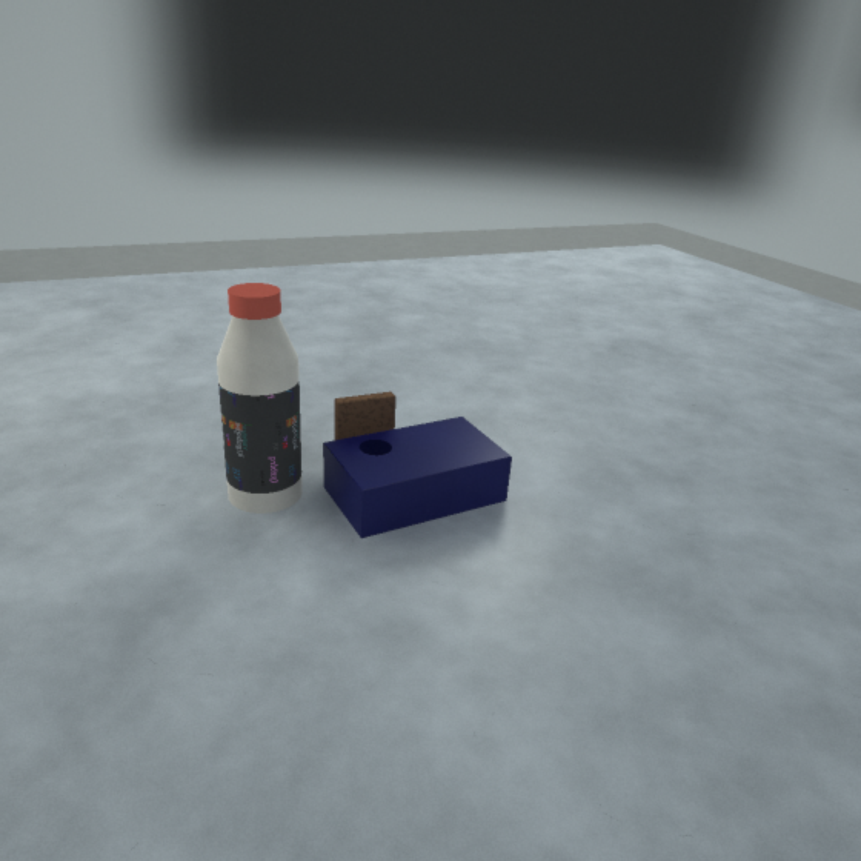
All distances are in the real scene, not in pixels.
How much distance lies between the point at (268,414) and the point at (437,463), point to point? 111 millimeters.
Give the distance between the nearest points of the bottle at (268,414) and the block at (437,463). 15 millimeters.
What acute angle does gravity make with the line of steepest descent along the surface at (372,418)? 0°.
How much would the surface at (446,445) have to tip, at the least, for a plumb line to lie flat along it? 90°.
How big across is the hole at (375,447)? 22 millimeters.
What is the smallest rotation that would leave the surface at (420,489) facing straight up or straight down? 90°.
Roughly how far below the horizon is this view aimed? 27°.
